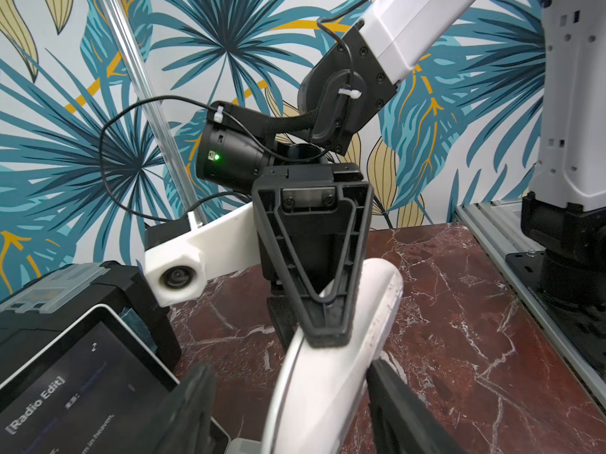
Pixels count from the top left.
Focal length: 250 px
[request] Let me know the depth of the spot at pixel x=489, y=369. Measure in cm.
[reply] 31.5 centimetres.
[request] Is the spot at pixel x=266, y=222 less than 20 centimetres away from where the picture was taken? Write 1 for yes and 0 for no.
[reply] 1
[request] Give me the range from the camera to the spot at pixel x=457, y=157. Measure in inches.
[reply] 24.0 inches.
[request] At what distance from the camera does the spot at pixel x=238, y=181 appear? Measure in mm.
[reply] 220 millimetres.
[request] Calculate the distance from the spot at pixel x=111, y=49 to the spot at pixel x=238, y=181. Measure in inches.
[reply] 26.1 inches.
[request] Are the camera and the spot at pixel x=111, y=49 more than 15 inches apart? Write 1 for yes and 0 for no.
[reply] 1
